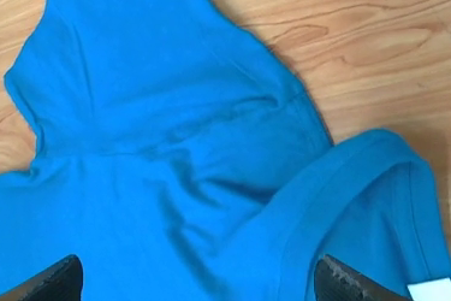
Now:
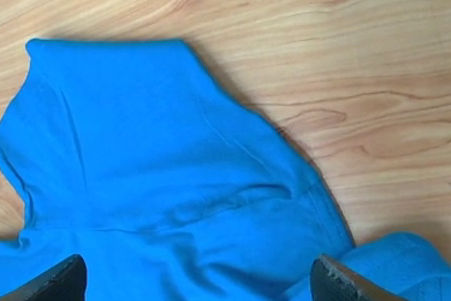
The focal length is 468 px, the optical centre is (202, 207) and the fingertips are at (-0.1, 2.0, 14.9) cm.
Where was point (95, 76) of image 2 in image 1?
[105, 8]
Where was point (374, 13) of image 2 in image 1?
out of view
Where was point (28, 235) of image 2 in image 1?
[38, 164]
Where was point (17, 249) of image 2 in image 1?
[28, 178]
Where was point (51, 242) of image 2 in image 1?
[59, 170]
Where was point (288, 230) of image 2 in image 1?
[275, 139]
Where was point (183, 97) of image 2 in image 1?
[184, 23]
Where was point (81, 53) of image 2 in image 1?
out of view
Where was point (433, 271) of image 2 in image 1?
[402, 157]
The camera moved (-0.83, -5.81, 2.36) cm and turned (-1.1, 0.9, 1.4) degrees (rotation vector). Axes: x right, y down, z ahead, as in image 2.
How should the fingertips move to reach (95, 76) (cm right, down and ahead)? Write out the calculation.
Match in image 1: (105, 8)
Lens distortion: small
Without the rotation = (105, 8) rotated by (1.1, -0.9, -1.4) degrees = (91, -1)
Disparity in y = -1 − 76 = -77 px
Pixels from centre = -1 − 207 = -208 px
Depth = (focal length × move down − pixels from centre × move ahead) / disparity = (468 × (-5.81) − (-208) × 2.36) / (-77) = (-2719.08 − (-490.88)) / (-77) = -2228.2 / (-77) = 28.9 cm
Right of the camera = (x − centre x) × depth / focal length = (95 − 202) × 28.9 / 468 = -6.6 cm
Down from the camera = (y − centre y) × depth / focal length = (76 − 207) × 28.9 / 468 = -8.1 cm
Offset = (right, down, depth) − fingertips = (-6.6, -8.1, 28.9) − (-0.1, 2.0, 14.9) = (-6.5, -10.1, 14.0) cm
Between the fingers? no
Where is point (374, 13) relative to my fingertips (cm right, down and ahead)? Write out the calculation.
Match in image 1: out of view, so can't triangulate
Estimated depth ≈ 21.0 cm
Right of the camera = (x − centre x) × depth / focal length = (374 − 202) × 21.0 / 468 = 7.7 cm
Down from the camera = (y − centre y) × depth / focal length = (13 − 207) × 21.0 / 468 = -8.7 cm
Offset = (right, down, depth) − fingertips = (7.7, -8.7, 21.0) − (-0.1, 2.0, 14.9) = (7.8, -10.7, 6.1) cm
Between the fingers? no
